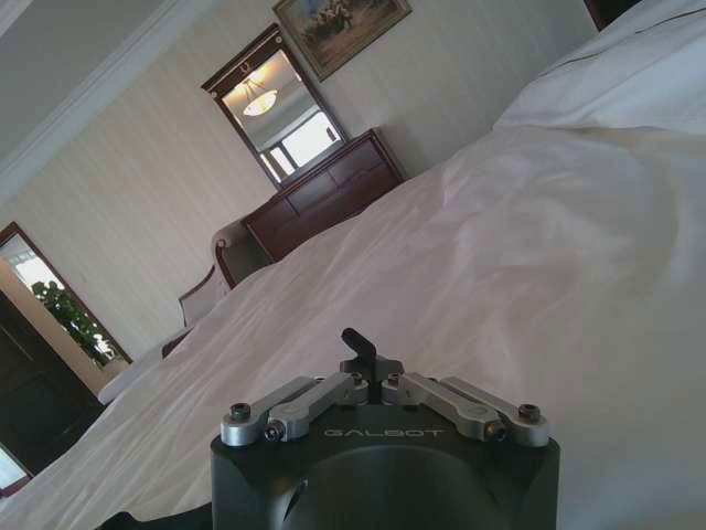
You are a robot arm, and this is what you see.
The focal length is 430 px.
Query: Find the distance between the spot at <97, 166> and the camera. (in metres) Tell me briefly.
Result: The range from the camera to the spot at <97, 166> is 3.62 m.
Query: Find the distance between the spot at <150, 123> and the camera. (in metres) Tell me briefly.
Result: The range from the camera to the spot at <150, 123> is 3.44 m.
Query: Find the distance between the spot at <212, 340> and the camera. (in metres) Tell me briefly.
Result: The range from the camera to the spot at <212, 340> is 1.07 m.
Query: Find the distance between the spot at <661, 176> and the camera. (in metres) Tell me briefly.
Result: The range from the camera to the spot at <661, 176> is 0.38 m.
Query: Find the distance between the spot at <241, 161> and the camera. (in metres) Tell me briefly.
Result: The range from the camera to the spot at <241, 161> is 3.44 m.
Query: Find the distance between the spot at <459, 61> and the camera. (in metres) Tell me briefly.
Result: The range from the camera to the spot at <459, 61> is 2.99 m.
